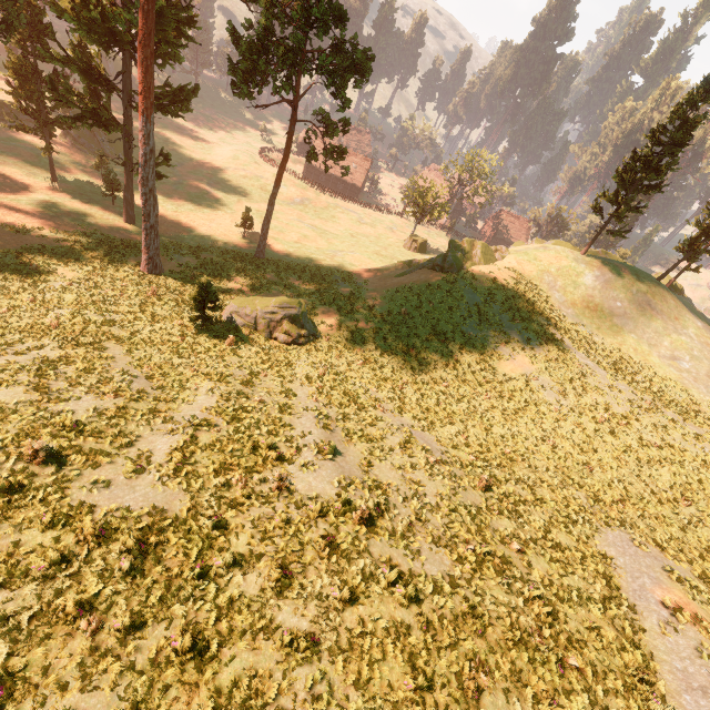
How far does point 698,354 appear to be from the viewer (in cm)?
3256

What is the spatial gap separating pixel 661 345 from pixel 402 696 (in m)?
38.4

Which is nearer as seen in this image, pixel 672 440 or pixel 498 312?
pixel 672 440

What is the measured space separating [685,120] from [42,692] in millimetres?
48797

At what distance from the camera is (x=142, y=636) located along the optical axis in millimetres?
6953

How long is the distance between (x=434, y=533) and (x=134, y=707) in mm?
8455

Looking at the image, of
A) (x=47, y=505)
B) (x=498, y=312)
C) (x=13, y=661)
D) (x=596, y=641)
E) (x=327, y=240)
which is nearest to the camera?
(x=13, y=661)

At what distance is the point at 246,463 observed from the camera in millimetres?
12359

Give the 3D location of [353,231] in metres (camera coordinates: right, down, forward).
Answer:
(-0.27, -20.08, 57.62)

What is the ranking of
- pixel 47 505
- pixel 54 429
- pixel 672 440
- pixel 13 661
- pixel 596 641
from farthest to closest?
pixel 672 440 → pixel 54 429 → pixel 596 641 → pixel 47 505 → pixel 13 661

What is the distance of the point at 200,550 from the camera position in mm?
8922

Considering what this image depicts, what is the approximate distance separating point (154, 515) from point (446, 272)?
29.8 m

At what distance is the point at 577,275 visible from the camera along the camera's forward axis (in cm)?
3653

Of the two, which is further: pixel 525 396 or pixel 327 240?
pixel 327 240

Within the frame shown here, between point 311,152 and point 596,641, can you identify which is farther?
point 311,152

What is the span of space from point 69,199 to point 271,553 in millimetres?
40925

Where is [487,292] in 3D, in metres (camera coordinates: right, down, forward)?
(11.52, -5.45, 30.86)

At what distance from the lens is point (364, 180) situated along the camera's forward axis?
7644cm

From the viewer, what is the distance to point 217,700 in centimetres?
636

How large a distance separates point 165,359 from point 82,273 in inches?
523

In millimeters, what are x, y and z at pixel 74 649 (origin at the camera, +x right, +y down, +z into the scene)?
(-5132, 5396, 6504)

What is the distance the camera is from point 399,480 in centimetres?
1395

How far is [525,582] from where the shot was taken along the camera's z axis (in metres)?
11.0
